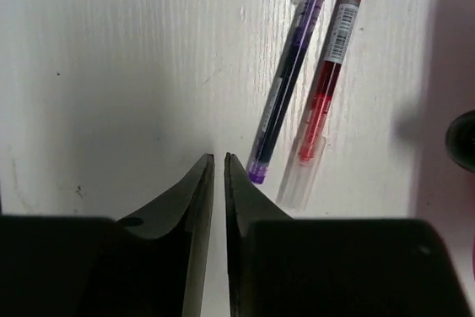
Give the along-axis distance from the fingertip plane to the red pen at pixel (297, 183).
12 millimetres
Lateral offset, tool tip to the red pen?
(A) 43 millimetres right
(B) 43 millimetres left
(A) 43 millimetres right
